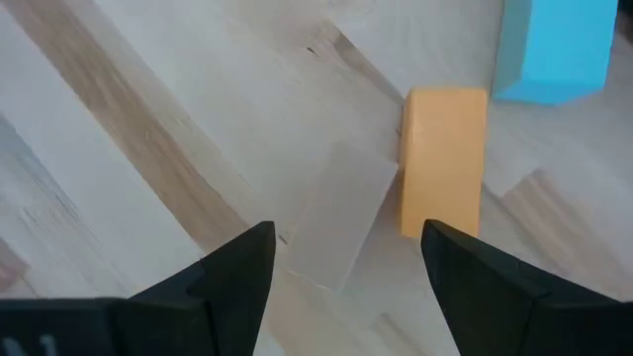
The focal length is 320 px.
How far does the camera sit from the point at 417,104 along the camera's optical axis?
12.7cm

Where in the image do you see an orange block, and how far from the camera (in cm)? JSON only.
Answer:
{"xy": [442, 157], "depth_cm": 12.5}

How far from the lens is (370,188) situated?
0.134m

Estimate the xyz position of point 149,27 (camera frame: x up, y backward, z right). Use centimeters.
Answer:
(8.5, -17.5, -9.4)

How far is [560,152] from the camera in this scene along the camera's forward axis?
0.476 feet

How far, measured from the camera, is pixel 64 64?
18.4cm

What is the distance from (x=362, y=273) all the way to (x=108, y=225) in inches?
5.68

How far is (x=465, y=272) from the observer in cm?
8.0

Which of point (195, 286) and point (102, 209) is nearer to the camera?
point (195, 286)

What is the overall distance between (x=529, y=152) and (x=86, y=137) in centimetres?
23.4

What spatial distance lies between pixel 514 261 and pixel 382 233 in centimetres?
8.6

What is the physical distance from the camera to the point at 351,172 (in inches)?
5.37

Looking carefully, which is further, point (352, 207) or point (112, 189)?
point (112, 189)

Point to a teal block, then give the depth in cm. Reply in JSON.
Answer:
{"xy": [554, 44], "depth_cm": 11.8}

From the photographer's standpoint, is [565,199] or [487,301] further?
[565,199]

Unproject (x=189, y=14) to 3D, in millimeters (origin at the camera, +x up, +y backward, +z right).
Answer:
(90, -172, -70)

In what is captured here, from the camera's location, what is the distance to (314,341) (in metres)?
0.163

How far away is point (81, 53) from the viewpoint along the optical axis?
18.2 centimetres

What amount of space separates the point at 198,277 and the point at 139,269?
137 mm

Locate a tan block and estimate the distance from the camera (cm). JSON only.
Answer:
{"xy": [336, 214], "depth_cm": 13.7}
